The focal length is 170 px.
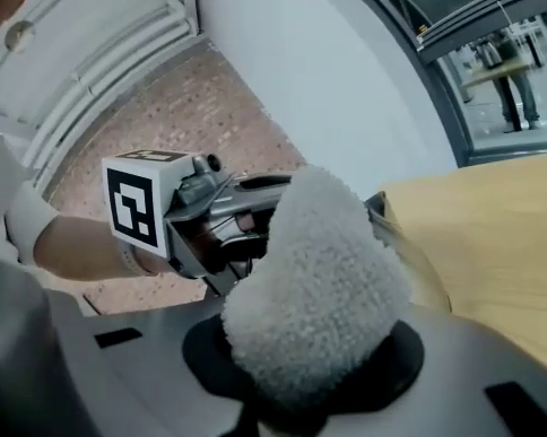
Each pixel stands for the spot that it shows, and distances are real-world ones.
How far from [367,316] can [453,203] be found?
1.308 feet

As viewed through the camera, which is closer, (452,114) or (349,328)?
(349,328)

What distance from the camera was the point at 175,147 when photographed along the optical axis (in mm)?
1232

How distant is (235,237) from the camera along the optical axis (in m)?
0.130

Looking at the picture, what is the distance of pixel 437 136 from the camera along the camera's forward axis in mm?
489

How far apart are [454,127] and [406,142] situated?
337mm

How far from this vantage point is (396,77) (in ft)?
1.353

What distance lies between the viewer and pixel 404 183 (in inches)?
17.50

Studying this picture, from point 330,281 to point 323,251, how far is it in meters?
0.011

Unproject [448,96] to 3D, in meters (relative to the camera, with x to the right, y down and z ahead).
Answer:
(0.816, -0.584, 0.428)

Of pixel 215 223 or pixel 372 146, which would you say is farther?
pixel 372 146

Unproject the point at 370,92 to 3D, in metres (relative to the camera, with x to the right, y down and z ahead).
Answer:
(0.375, -0.515, 0.508)

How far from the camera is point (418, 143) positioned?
49.4cm

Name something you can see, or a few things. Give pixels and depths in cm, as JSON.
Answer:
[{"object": "fluffy pale cloth", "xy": [310, 282], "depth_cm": 5.6}]

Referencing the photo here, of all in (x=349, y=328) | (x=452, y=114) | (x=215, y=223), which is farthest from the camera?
(x=452, y=114)

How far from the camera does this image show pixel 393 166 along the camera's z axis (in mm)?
676

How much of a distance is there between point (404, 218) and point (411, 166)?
0.451 metres

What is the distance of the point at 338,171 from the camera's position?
1.069m
